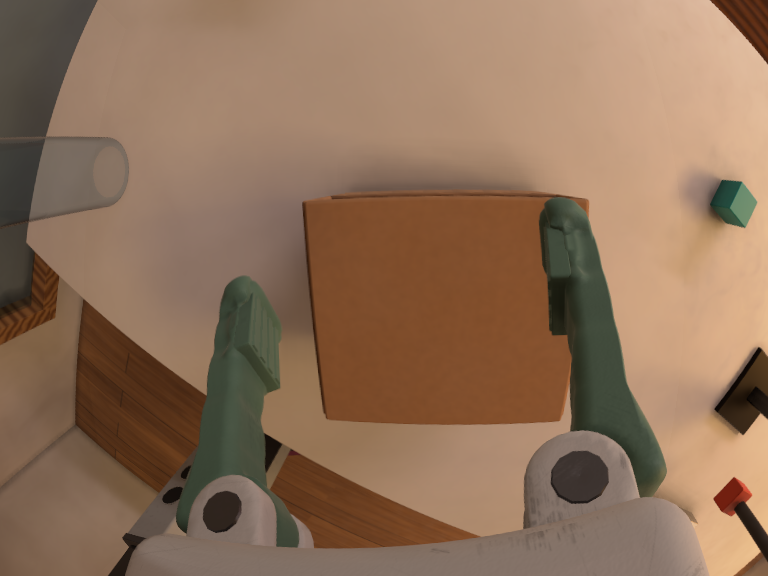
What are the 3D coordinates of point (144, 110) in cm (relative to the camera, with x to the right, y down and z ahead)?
(-23.5, -17.4, 29.5)

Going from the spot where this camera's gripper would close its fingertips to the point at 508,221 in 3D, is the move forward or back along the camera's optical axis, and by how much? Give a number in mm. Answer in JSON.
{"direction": "forward", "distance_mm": 41}

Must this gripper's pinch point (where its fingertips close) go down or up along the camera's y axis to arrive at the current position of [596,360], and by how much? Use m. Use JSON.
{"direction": "down", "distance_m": 0.021}

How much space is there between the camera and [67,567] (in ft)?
3.325

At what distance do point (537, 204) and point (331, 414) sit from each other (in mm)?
165

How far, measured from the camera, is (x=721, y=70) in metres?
0.215

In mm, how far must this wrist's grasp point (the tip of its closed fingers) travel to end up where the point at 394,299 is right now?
61

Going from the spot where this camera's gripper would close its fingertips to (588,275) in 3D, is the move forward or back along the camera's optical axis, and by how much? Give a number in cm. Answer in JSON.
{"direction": "back", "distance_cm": 4.7}

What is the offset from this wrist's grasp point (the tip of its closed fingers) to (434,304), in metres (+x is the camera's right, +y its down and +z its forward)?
(0.020, 0.015, 0.057)

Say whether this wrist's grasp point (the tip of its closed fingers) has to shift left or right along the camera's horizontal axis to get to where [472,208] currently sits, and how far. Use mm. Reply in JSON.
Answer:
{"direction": "right", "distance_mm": 37}

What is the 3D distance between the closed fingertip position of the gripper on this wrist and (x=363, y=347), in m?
0.081

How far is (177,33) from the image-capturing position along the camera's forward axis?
0.270m

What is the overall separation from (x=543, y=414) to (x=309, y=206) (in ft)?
0.576

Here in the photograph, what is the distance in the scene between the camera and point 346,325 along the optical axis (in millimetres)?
202

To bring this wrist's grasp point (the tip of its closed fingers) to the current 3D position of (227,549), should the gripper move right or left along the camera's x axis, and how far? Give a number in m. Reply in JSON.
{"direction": "left", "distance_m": 0.029}

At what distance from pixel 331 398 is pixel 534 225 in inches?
5.80

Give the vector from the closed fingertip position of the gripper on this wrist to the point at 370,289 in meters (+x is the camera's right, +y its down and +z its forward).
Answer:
(-0.012, 0.007, 0.059)

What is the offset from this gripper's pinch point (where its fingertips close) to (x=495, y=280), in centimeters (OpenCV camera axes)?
(5.0, 0.3, 5.0)

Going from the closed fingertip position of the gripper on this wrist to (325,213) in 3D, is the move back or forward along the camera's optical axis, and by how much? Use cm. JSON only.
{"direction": "forward", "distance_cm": 5.1}

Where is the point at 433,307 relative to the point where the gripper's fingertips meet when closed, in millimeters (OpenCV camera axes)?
(20, 16, 58)
